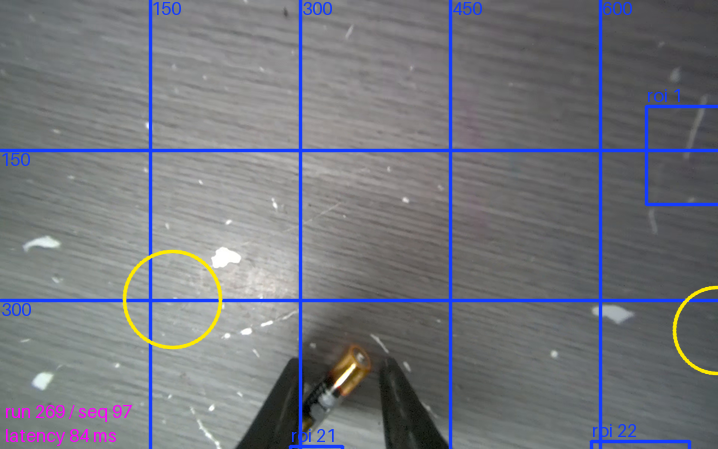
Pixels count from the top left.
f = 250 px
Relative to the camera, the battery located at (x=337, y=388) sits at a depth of 9 centimetres.
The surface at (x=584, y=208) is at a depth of 8 centimetres.
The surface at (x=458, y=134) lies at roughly 8 centimetres from the camera.
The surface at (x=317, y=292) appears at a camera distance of 9 centimetres.
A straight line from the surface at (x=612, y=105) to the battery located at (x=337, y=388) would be 12 centimetres long.
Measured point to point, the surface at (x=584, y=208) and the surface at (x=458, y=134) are 5 centimetres apart.
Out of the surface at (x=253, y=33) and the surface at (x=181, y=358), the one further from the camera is the surface at (x=181, y=358).
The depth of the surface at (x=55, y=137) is 9 centimetres.
